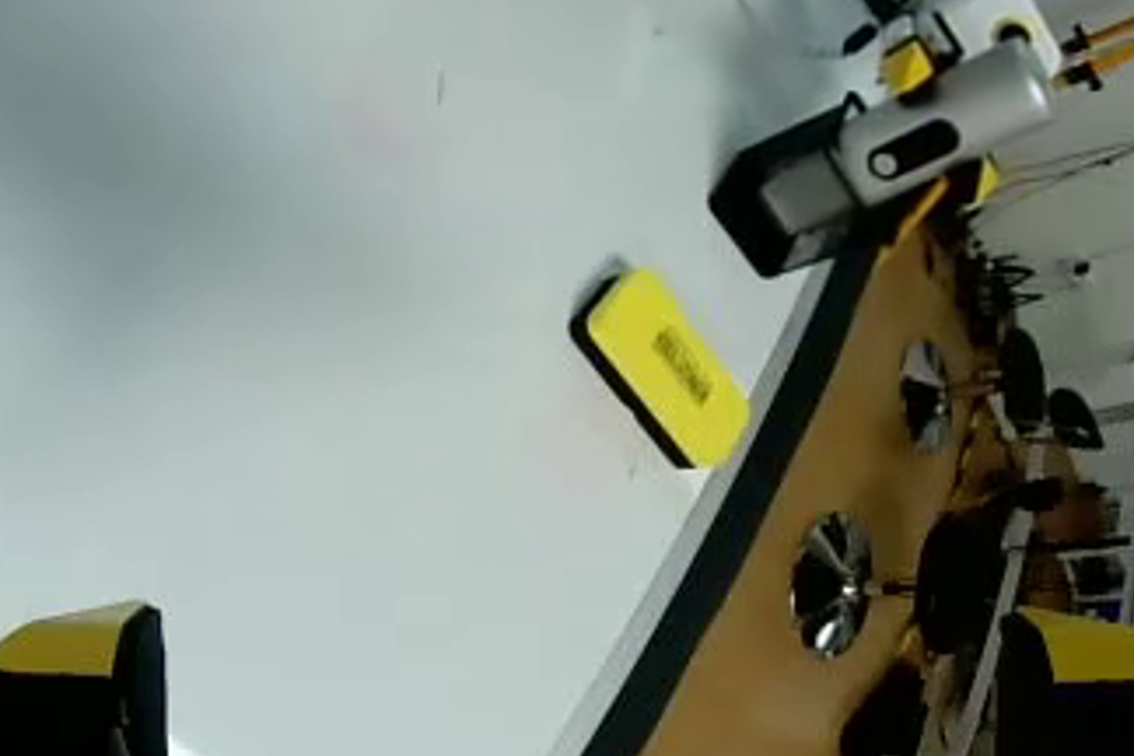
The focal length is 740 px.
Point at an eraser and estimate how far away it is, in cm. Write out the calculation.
Location: (666, 369)
Edge pixels: (598, 285), (730, 454)
Size in pixels = sqrt((730 - 598)^2 + (454 - 285)^2) = 214 px
Real size ≈ 11.7 cm
Depth = focal length * real size / size in pixels = 740 * 11.7 / 214 = 40.5 cm
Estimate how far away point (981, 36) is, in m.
0.399
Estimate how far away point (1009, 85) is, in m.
0.318
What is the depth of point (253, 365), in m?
0.273
